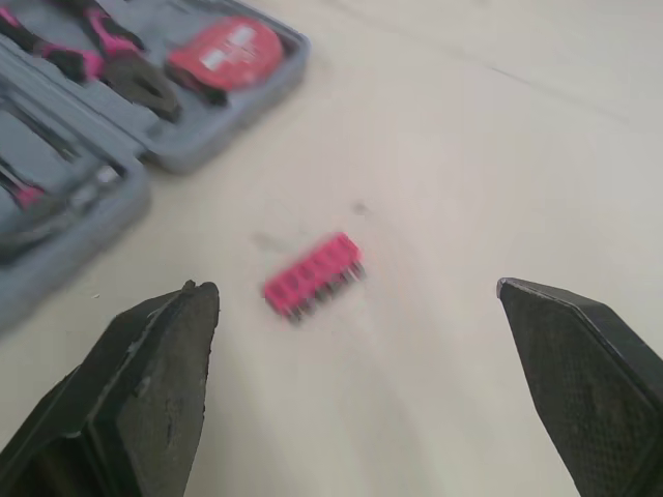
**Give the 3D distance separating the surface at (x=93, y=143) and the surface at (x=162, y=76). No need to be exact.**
2 inches

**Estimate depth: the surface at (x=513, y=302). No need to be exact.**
4 inches

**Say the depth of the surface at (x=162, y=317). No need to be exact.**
3 inches

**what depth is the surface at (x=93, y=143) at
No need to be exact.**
8 inches

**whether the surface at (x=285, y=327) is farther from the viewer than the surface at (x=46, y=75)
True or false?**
False

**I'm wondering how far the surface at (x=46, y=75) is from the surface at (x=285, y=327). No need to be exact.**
8 inches

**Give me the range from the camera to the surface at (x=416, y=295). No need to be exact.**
7 inches

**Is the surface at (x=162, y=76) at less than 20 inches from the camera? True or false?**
True

